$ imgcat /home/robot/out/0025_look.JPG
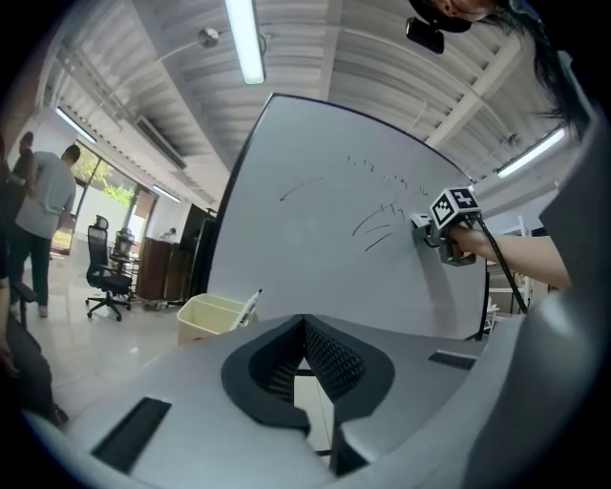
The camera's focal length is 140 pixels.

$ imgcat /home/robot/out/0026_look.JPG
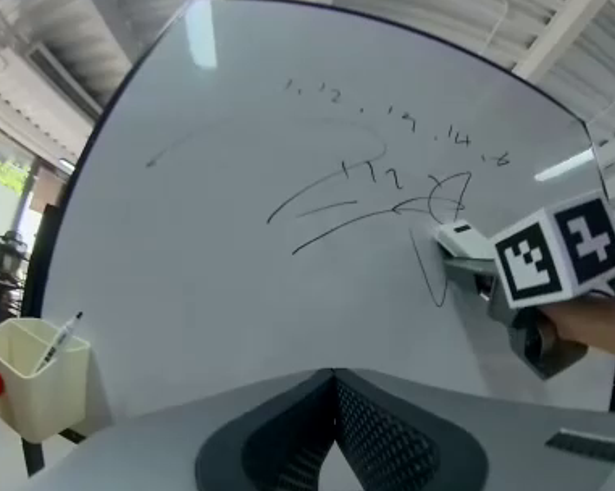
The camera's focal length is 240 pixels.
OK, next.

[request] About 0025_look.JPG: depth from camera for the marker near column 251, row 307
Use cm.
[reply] 23.2cm
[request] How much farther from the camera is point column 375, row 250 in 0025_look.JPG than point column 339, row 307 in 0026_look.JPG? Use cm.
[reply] 6.3cm
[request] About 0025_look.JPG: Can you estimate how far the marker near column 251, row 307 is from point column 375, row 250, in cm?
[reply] 31.4cm
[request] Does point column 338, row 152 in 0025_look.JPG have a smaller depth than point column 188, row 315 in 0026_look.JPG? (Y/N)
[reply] N
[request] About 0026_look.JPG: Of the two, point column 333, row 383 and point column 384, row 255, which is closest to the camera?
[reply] point column 333, row 383
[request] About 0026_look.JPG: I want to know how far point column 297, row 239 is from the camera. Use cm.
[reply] 30.4cm
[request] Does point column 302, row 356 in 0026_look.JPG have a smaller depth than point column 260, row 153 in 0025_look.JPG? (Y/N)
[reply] Y
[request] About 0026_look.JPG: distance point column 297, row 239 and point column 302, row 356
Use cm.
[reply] 14.0cm
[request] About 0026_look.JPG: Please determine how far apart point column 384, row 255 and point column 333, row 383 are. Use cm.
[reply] 23.1cm
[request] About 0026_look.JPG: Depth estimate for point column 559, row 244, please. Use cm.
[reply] 11.3cm
